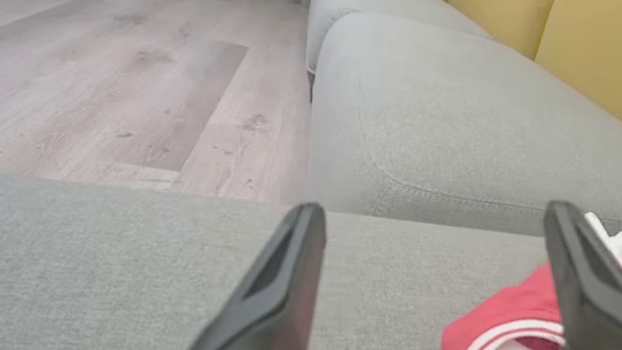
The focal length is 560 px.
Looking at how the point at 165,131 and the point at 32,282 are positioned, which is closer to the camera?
the point at 32,282

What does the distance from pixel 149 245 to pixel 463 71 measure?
762mm

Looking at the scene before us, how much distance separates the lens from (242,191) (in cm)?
120.6

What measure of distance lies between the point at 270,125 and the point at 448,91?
803 mm

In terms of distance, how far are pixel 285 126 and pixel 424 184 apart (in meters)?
1.022

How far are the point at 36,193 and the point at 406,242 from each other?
0.764 feet

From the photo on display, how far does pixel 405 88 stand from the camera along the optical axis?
82.0cm

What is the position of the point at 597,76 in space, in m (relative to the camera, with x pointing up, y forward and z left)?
(0.230, 1.198, -0.656)

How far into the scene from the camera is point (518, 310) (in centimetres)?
23.7

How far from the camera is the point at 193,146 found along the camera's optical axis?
1371 millimetres

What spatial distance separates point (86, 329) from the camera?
26.4 cm

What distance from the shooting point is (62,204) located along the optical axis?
371 mm

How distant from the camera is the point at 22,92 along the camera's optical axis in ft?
4.850

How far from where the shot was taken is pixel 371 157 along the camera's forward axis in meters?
0.640

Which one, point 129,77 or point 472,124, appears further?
point 129,77

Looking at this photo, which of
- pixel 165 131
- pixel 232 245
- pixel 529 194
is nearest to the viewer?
pixel 232 245

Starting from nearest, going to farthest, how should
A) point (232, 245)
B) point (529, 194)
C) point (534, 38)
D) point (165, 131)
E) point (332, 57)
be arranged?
1. point (232, 245)
2. point (529, 194)
3. point (332, 57)
4. point (165, 131)
5. point (534, 38)

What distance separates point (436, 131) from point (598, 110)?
0.459 meters

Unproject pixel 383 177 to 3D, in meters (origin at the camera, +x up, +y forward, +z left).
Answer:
(-0.003, 0.602, -0.079)

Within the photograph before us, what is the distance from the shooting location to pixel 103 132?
1.343 metres

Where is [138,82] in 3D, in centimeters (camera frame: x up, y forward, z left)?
(25.9, 169.6, 46.9)

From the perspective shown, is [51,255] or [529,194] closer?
[51,255]

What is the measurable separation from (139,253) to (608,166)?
23.07 inches
